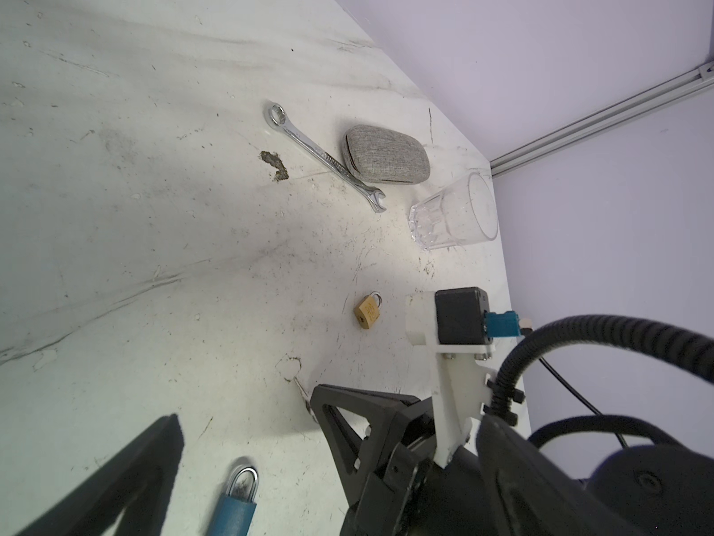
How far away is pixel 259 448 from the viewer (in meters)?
0.21

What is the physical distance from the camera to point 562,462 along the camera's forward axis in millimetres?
608

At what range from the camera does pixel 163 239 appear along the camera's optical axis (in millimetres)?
192

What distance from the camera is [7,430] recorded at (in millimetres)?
128

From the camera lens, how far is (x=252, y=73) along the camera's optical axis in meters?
0.28

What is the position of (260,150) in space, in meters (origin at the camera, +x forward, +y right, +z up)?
(0.265, -0.088, 0.099)

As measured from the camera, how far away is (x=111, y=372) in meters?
0.16

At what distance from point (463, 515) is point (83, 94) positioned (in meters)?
0.31

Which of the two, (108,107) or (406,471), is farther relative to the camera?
(108,107)

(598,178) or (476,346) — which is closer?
(476,346)

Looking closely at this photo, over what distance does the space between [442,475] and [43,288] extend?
233 millimetres

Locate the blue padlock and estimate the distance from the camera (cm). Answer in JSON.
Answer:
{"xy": [237, 501], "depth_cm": 18.7}

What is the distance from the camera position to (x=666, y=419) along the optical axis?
54.4cm

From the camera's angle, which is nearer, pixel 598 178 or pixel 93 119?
pixel 93 119

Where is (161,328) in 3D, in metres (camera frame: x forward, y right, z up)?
(0.182, -0.125, -0.036)

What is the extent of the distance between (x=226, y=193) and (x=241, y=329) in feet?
0.33

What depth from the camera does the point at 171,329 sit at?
0.611 feet

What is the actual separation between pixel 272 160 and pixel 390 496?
251mm
